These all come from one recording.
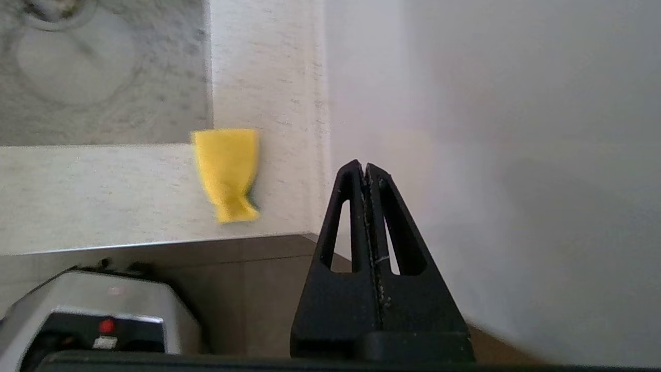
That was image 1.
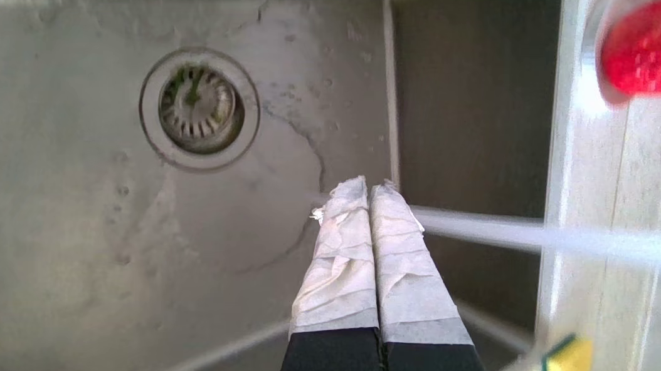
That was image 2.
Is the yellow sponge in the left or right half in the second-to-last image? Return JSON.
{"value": "left"}
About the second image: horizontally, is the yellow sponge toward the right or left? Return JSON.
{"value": "right"}
